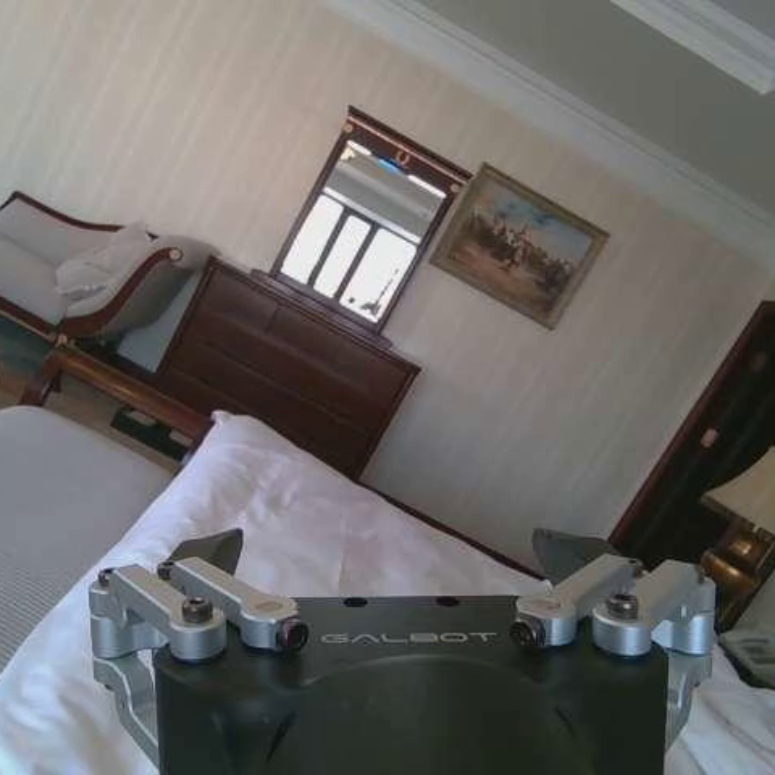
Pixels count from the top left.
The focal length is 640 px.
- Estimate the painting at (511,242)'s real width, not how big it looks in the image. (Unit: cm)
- 78.7 cm
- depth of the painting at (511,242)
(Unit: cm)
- 347.0 cm
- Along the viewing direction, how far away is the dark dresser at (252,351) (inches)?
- 122.1 in
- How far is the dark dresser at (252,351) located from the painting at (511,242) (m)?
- 1.529 m
